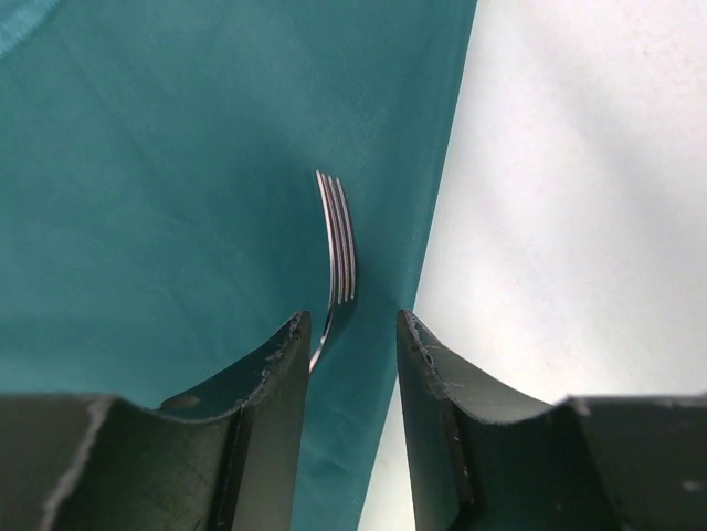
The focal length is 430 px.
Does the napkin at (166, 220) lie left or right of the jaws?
left
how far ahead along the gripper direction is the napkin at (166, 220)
4.7 centimetres
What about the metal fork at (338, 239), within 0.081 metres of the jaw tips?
yes
